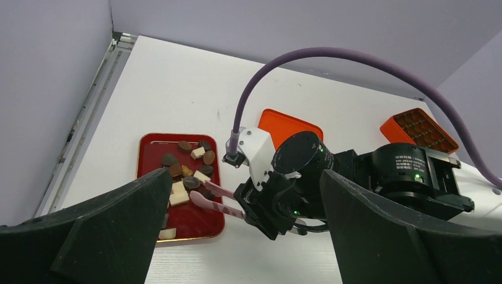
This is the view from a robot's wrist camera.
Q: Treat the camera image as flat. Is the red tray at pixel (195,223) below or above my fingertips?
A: Below.
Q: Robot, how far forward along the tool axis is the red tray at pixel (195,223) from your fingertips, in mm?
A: 112 millimeters.
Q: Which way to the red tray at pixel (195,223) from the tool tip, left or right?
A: Left.
